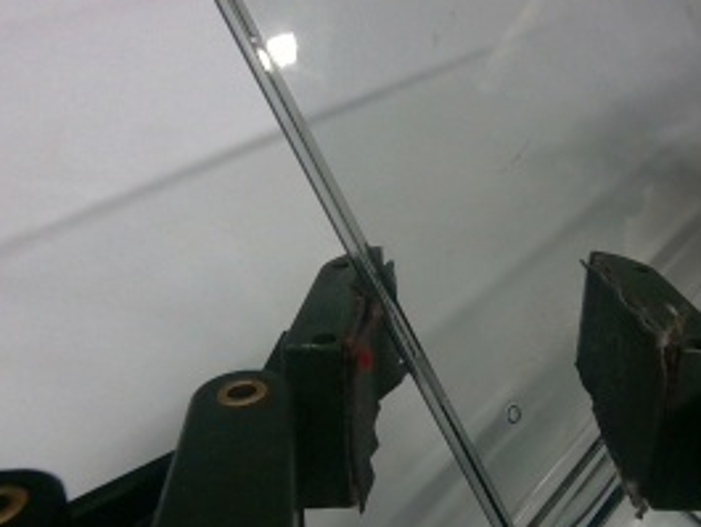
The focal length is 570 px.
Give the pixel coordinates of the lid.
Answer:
[533,162]

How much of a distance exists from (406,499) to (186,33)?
0.210 m

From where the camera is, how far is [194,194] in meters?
0.194

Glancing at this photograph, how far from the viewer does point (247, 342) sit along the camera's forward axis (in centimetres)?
16.0

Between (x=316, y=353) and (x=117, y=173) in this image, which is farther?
(x=117, y=173)

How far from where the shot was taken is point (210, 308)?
16.6 centimetres

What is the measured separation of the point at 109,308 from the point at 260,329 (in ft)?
0.132

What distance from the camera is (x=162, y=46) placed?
0.808ft

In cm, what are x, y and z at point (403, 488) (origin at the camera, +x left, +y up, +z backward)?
(-1.3, -5.5, -13.8)

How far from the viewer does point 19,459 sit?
0.448ft

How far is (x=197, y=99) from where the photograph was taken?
0.743 feet

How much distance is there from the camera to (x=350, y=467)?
2.98 inches

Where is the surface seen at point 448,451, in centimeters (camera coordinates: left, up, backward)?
(-2.5, -4.8, -14.4)

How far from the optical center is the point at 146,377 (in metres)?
0.152

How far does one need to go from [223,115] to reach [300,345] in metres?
0.166

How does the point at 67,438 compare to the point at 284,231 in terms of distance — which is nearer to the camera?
the point at 67,438

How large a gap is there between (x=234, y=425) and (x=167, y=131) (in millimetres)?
168

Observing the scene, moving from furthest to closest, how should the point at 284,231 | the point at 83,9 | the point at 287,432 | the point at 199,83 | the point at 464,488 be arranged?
the point at 83,9
the point at 199,83
the point at 284,231
the point at 464,488
the point at 287,432
